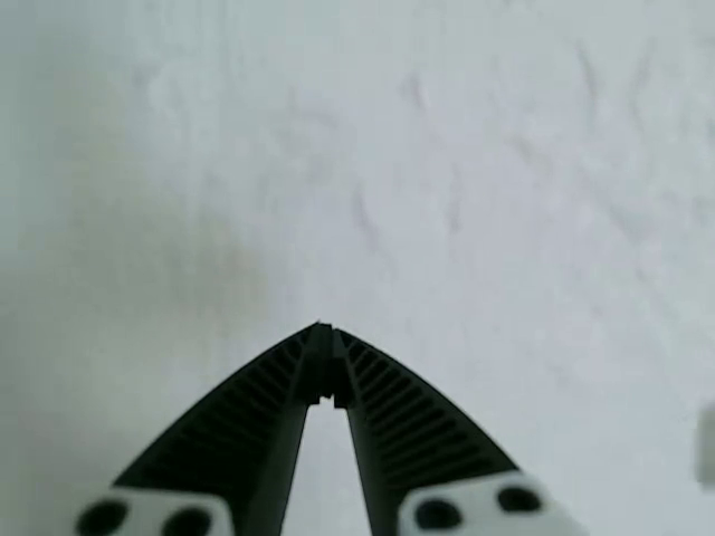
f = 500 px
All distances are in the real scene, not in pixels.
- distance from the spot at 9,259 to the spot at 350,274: 12.8 centimeters
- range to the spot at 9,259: 18.8 centimeters
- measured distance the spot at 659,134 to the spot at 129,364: 19.6 centimeters
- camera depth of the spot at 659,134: 15.8 centimeters
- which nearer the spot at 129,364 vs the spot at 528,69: The spot at 528,69
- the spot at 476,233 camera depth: 16.7 centimeters
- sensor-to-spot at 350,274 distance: 17.3 centimeters
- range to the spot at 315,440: 17.9 centimeters
